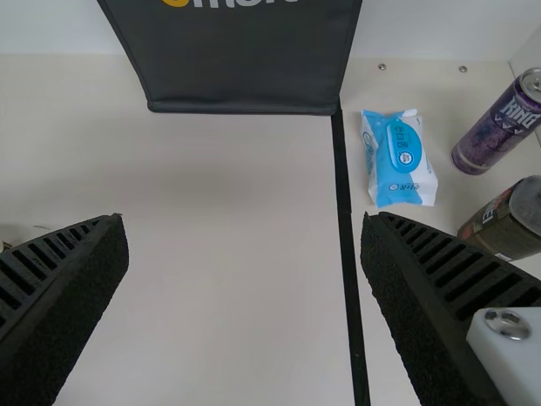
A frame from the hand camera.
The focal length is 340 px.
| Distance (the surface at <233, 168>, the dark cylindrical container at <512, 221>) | 13.5 inches |
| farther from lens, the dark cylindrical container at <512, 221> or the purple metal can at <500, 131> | the purple metal can |
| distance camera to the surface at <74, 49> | 22.7 inches |
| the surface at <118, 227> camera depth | 4.2 inches |
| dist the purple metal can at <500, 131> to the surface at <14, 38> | 29.3 inches |
